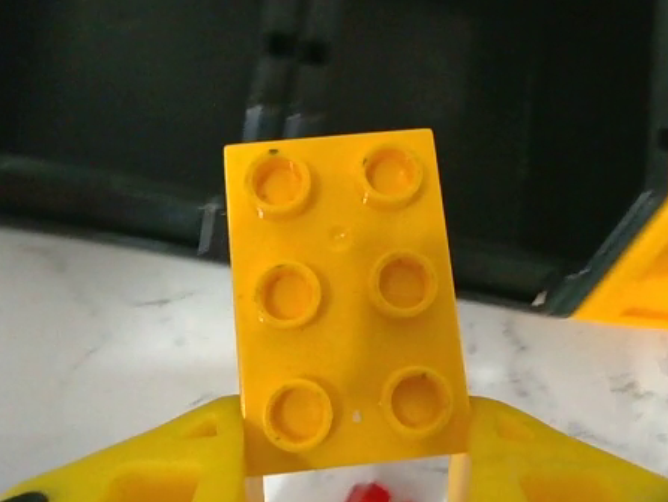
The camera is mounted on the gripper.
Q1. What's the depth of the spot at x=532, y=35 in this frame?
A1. 25.7 cm

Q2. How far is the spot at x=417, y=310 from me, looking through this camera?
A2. 8.3 cm

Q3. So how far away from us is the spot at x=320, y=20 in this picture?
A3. 15.6 cm

